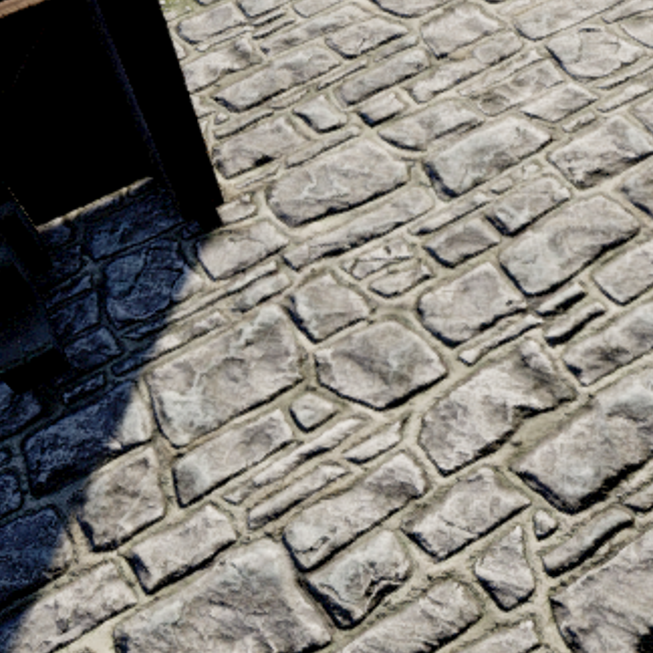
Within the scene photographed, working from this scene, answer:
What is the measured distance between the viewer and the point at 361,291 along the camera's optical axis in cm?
372

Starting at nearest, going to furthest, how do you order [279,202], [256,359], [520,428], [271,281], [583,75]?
[520,428] < [256,359] < [271,281] < [279,202] < [583,75]

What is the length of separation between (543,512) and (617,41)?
3663mm

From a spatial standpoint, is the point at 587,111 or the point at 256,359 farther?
the point at 587,111

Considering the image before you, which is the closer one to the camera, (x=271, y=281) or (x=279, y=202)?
(x=271, y=281)

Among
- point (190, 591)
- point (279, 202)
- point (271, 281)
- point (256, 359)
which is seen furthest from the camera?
point (279, 202)

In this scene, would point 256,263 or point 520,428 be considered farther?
point 256,263

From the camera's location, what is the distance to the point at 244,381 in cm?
344

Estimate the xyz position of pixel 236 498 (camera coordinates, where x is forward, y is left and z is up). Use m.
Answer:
(3.05, 0.43, -0.84)

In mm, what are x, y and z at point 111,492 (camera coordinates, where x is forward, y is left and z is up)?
(3137, 1062, -832)

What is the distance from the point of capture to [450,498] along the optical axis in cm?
293

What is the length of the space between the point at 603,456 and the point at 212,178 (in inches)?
108

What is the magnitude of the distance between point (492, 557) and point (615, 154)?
8.95ft

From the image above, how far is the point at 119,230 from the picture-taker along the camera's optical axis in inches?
167

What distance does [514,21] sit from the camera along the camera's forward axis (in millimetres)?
5106

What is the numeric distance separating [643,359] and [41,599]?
3.12m

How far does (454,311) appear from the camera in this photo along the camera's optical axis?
140 inches

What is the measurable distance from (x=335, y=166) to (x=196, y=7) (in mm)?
2467

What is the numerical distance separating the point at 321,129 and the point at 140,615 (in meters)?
3.30

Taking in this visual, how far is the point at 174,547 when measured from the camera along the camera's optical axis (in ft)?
9.64

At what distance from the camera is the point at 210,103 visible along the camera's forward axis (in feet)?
16.2

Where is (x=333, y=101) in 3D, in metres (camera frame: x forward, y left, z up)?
(4.77, -0.05, 1.59)

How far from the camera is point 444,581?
2713 millimetres
